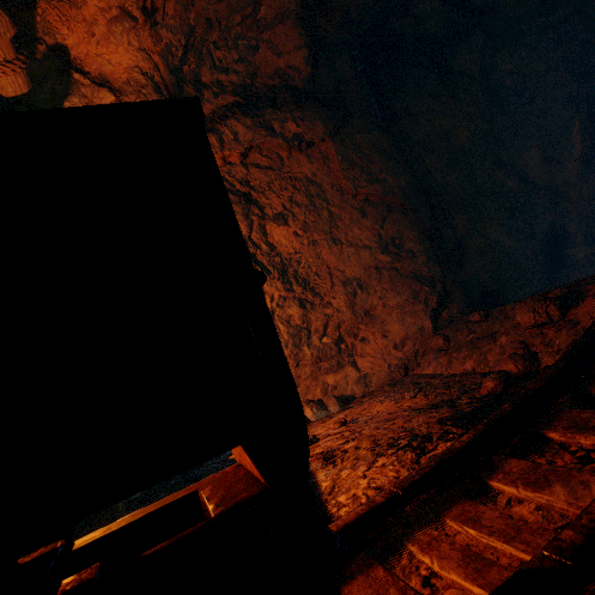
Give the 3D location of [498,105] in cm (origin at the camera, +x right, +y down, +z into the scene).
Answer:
(337, -324, 637)

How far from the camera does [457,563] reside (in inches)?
52.1

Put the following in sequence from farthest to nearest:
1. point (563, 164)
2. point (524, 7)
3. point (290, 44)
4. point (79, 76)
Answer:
point (563, 164) > point (524, 7) > point (290, 44) > point (79, 76)

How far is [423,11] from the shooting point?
5434mm

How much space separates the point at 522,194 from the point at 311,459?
5.80 m

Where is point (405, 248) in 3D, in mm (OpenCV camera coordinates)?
(1323, -627, 4767)

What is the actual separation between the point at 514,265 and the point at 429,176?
1880mm

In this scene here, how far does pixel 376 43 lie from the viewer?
19.4 feet

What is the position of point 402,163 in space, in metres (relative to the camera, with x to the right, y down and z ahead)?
(1.45, -1.88, 5.26)

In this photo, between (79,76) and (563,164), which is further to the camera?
(563,164)

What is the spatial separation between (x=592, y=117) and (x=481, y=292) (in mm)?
4835

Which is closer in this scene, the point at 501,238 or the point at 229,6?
the point at 229,6

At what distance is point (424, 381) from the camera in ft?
12.7

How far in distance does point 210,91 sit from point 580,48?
21.0ft

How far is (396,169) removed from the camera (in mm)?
5078

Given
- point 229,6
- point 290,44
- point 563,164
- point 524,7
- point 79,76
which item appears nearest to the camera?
point 79,76

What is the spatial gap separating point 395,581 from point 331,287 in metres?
3.45

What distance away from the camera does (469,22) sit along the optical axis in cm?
560

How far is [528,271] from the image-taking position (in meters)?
5.98

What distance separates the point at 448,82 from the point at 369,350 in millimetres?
4586

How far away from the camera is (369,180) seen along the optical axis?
16.1 feet

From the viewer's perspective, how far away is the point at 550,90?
21.4ft

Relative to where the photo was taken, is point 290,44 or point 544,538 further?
point 290,44
